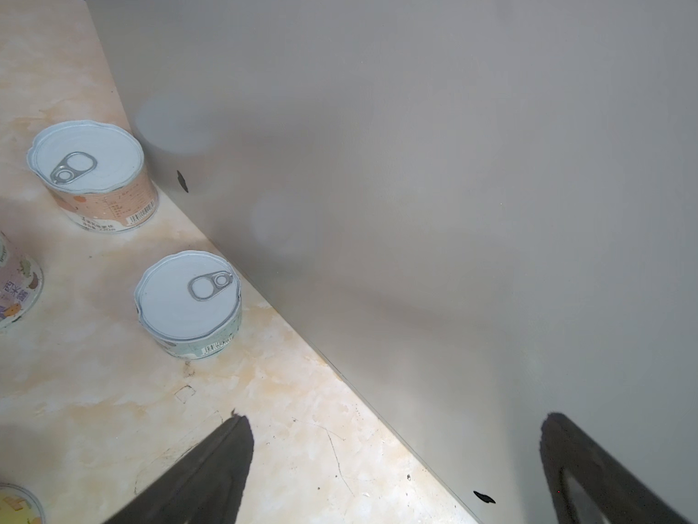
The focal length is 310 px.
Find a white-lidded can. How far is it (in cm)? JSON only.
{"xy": [188, 290], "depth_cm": 25.2}
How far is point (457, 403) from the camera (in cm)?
20.5
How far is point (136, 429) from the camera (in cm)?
24.8
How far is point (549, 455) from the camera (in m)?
0.094
